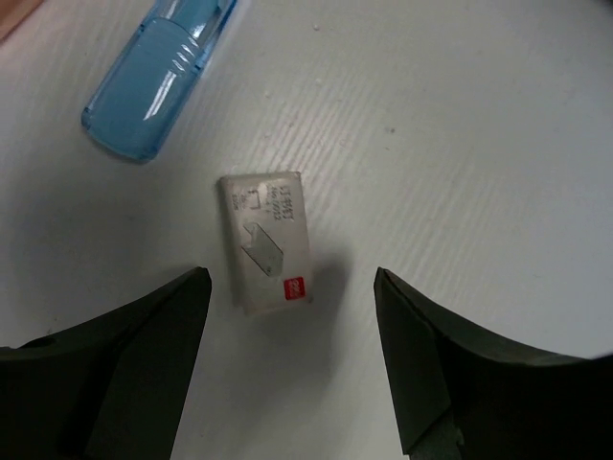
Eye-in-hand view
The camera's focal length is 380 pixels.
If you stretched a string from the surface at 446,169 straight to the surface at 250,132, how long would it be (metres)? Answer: Roughly 0.093 meters
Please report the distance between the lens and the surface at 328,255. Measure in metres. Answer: Roughly 0.169 meters
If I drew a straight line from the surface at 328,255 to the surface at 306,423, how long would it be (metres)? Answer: Roughly 0.082 meters
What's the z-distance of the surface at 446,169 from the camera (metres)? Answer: Roughly 0.178 meters
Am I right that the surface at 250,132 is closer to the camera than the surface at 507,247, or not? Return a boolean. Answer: True
